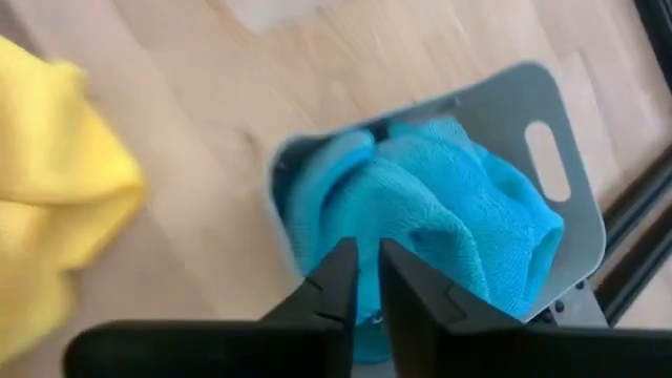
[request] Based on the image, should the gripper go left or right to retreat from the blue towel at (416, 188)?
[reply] Left
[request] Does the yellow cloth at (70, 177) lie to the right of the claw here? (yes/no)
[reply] No
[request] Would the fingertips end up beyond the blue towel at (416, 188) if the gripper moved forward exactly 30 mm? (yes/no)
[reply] No
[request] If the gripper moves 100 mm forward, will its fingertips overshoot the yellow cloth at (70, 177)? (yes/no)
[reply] Yes
